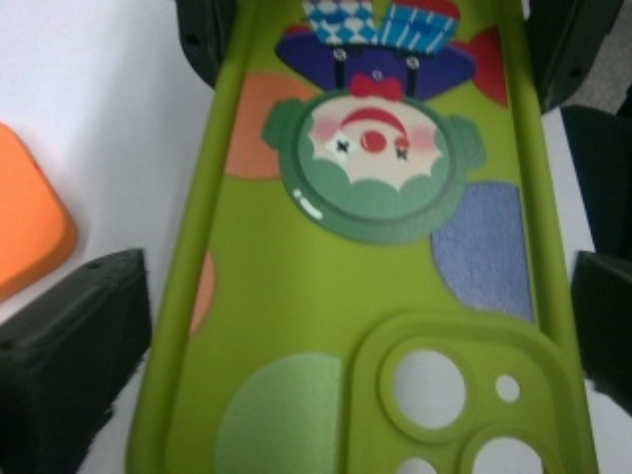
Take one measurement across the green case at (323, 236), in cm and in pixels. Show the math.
True size ≈ 7.2 cm
Edge pixels: (180, 236), (557, 236)
Size in pixels = 557 - 180 = 377 px
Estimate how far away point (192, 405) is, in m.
0.071
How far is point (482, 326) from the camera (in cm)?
7.5
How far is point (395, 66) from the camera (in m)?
0.102
